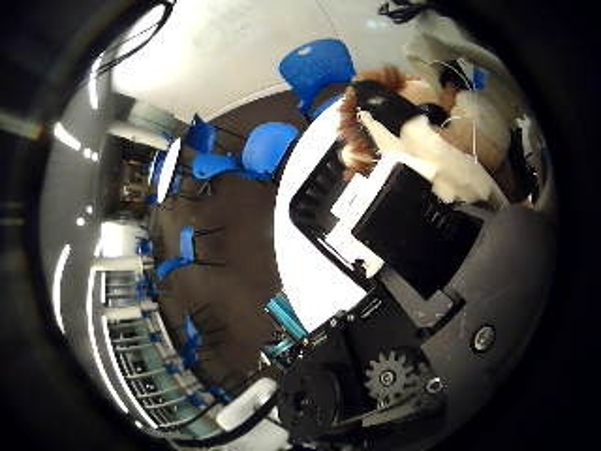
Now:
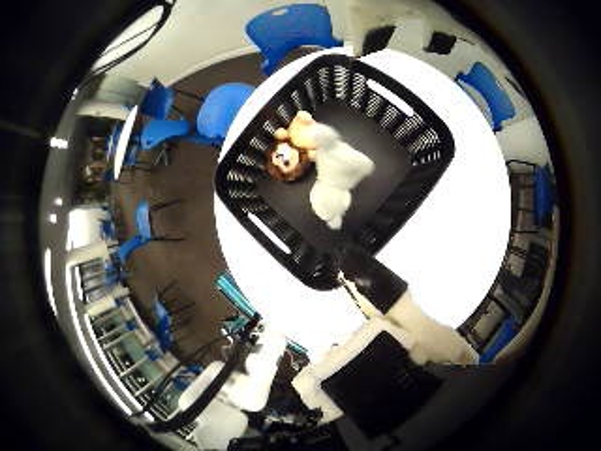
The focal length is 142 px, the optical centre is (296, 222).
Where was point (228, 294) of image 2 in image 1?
[275, 316]
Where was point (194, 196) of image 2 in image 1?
[237, 226]
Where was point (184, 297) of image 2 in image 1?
[217, 320]
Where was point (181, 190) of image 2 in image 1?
[224, 219]
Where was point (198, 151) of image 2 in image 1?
[242, 184]
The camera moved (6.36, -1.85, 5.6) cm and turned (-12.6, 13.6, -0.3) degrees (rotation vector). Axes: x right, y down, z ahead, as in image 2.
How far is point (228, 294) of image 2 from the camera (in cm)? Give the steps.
Match in image 1: (275, 316)
Lens distortion: too large to triangulate
Depth by eye ≈ 52.1 cm
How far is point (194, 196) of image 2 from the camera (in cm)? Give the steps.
Match in image 1: (237, 226)
Lens distortion: too large to triangulate
Depth by eye ≈ 157.6 cm
